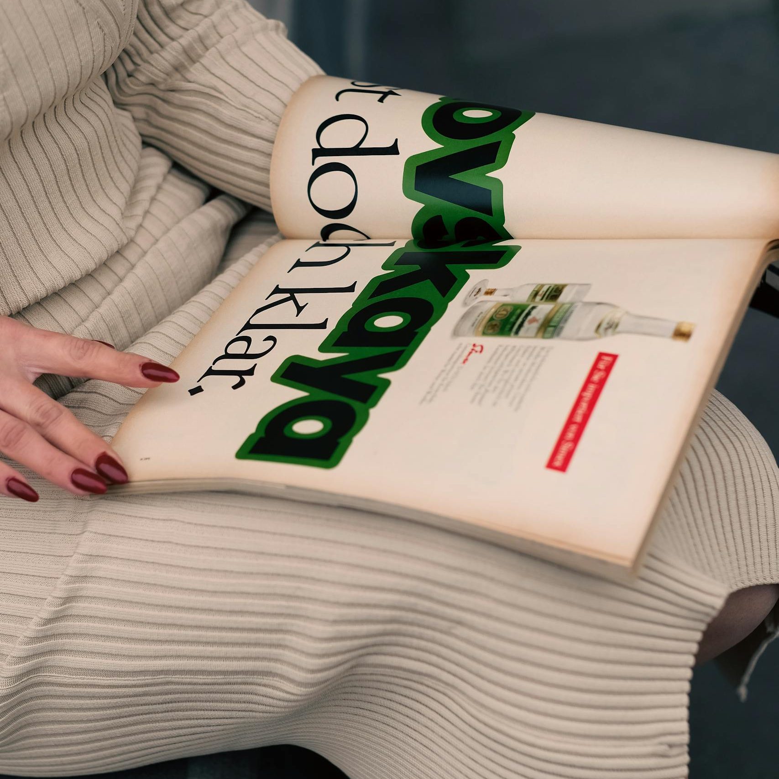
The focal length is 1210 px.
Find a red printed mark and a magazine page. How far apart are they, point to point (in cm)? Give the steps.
Red printed mark: pixel (580, 412), depth ≈ 49.6 cm
Magazine page: pixel (455, 384), depth ≈ 52.8 cm
Gap in the image plane ≈ 5.1 cm
Depth gap = 52.8 − 49.6 = 3.2 cm
Total distance = √(gap in the image plane² + depth gap²) = √(5.1² + 3.2²) = 6.0 cm
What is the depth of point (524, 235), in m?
0.63
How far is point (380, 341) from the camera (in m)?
0.57
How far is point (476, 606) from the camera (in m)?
0.51
